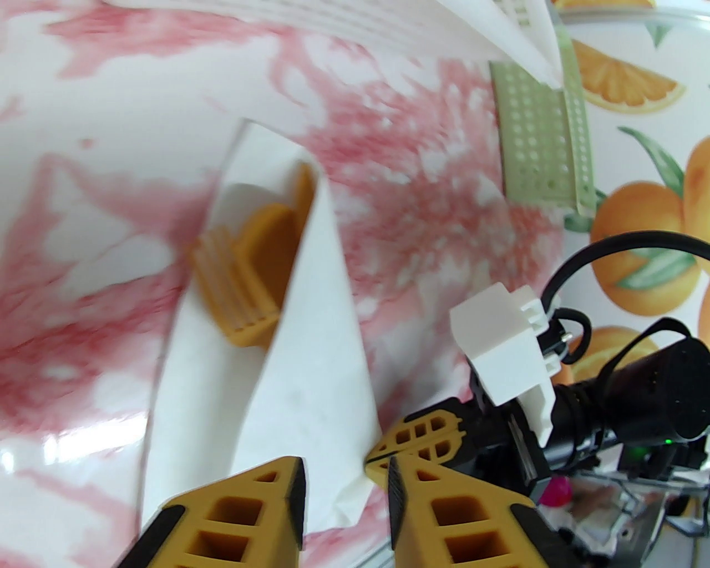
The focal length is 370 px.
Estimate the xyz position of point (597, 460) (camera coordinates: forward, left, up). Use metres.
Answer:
(0.336, -0.308, -0.213)

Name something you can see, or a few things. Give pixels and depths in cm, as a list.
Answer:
- fork [232,293]: 13.5 cm
- utensils [249,265]: 13.7 cm
- spoon [275,233]: 14.8 cm

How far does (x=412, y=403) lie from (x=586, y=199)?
406 mm

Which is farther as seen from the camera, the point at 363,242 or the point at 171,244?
the point at 363,242

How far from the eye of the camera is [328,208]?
0.168 metres

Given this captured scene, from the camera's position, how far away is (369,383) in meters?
0.214

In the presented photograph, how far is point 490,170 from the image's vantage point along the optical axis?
1.085ft

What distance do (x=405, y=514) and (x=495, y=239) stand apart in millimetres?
327

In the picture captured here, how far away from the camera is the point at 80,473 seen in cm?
10.3

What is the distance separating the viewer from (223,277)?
13.5 cm

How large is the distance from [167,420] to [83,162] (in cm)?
10.6

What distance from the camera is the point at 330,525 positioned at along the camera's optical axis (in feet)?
0.687

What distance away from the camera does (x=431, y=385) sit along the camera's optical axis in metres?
0.281

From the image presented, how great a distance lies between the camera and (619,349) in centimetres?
60.4

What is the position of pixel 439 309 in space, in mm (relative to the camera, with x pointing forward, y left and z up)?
(277, -71, -18)

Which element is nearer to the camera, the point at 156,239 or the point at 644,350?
the point at 156,239

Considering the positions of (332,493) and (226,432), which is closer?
(226,432)

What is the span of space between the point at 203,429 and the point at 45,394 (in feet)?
0.238
